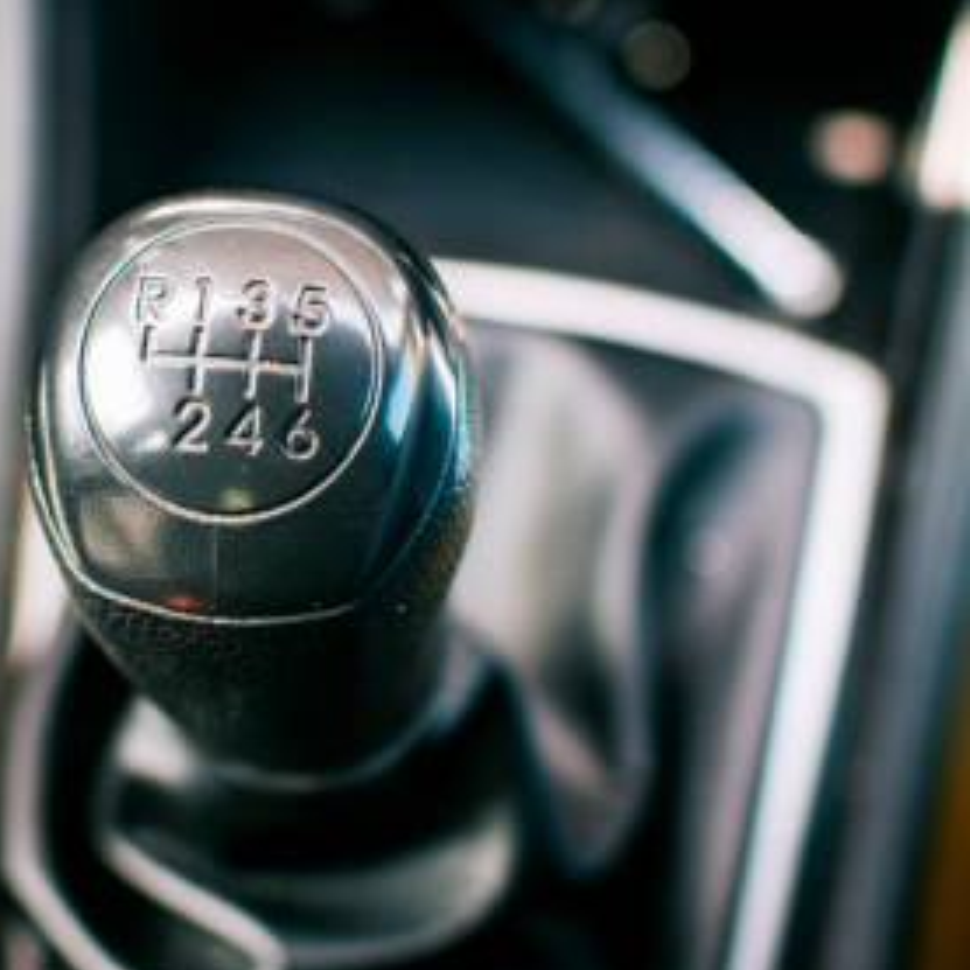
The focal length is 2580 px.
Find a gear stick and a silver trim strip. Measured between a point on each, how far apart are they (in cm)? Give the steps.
Gear stick: pixel (257, 474), depth: about 29.3 cm
Silver trim strip: pixel (754, 905), depth: about 41.2 cm
Offset in the image plane: about 10.8 cm
Depth offset = 41.2 - 29.3 = 11.9 cm
Distance = sqrt(offset in the image plane^2 + depth offset^2) = sqrt(10.8^2 + 11.9^2) = 16.1 cm
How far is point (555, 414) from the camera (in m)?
0.443
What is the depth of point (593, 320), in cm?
44.3
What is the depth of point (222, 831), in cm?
37.2
